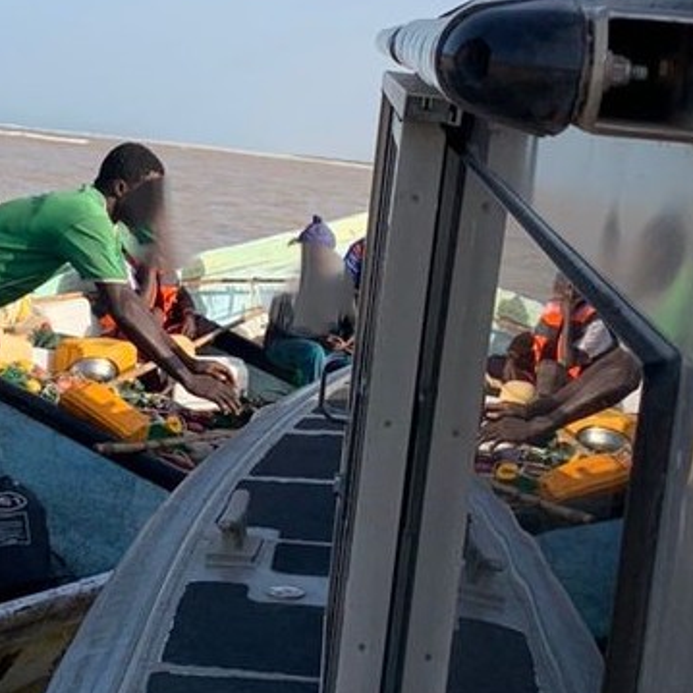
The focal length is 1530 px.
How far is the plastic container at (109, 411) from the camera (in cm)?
618.4
